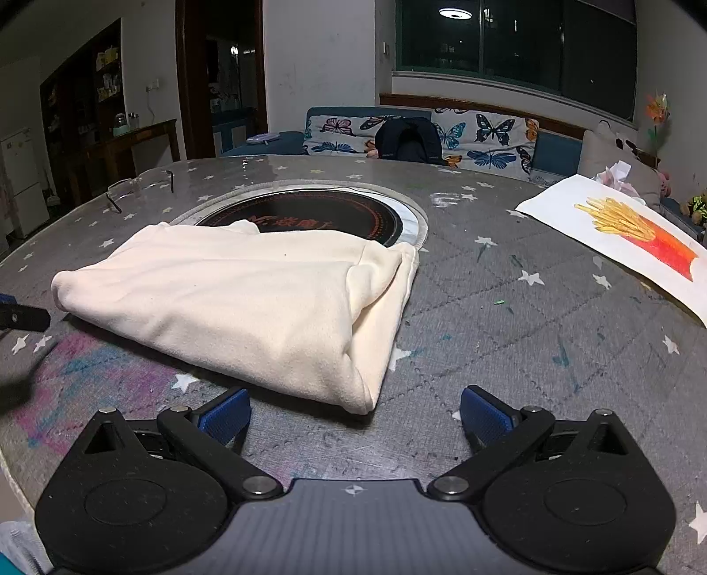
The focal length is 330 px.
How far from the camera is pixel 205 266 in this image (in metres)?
0.219

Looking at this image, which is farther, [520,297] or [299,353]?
[520,297]

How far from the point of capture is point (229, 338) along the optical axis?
0.156m

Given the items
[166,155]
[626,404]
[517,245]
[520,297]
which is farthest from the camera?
[166,155]

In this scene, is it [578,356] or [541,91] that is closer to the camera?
[578,356]

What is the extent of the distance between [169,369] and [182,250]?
0.124 metres

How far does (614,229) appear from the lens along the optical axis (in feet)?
1.017

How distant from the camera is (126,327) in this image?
0.172 metres

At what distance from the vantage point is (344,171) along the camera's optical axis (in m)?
0.512

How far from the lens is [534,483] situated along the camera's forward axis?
5.3 cm

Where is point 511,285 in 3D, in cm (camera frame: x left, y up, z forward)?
(-12.3, 2.0, 23.9)

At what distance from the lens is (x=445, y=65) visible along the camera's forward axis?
78.00 inches

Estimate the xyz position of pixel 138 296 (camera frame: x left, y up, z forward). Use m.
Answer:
(0.143, 0.010, 0.183)

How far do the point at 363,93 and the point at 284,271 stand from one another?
6.790ft

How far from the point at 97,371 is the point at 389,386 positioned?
0.189 m

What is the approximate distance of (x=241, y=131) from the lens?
10.272 feet

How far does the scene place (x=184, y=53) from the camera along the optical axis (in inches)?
70.41

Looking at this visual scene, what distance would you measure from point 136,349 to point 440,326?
0.202 m

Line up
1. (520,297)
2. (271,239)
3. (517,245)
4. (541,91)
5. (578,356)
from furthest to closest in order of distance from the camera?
(541,91) > (517,245) > (271,239) > (520,297) > (578,356)

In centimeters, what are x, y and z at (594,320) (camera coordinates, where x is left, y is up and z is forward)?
(-18.4, -0.7, 20.5)

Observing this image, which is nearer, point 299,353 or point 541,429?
point 541,429

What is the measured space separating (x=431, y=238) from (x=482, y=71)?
8.487ft

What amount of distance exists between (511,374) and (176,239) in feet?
0.955
